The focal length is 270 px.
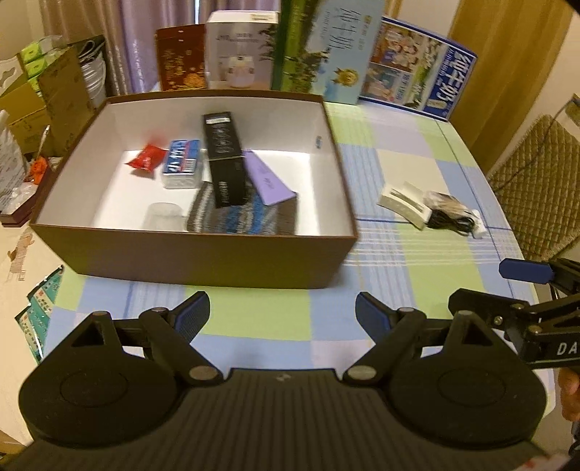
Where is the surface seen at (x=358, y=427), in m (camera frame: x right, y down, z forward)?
(0.015, 0.040, 0.042)

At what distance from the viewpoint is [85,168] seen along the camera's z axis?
0.985 ft

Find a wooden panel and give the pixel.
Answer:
(508, 73)

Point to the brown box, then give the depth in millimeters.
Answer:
(203, 254), 242 millimeters

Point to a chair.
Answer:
[537, 188]

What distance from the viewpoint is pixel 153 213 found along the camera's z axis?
1.079ft

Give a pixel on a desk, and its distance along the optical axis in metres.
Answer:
[399, 152], 0.501 metres

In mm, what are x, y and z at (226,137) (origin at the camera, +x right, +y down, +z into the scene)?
(-72, -117, 325)

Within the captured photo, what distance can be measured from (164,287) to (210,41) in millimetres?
463

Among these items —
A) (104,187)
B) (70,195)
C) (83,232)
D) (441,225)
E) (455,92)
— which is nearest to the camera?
(83,232)

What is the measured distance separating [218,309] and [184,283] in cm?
5.1

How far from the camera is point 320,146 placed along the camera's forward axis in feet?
1.230

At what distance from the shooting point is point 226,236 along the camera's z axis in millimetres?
218

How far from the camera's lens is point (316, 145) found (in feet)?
1.297

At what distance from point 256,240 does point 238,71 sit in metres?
0.443

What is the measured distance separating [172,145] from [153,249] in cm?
23.0

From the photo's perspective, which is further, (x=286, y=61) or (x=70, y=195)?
(x=286, y=61)

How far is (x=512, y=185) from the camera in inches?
28.58

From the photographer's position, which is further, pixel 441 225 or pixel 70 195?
pixel 441 225

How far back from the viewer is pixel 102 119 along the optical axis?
0.324 m

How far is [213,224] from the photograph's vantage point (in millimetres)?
336
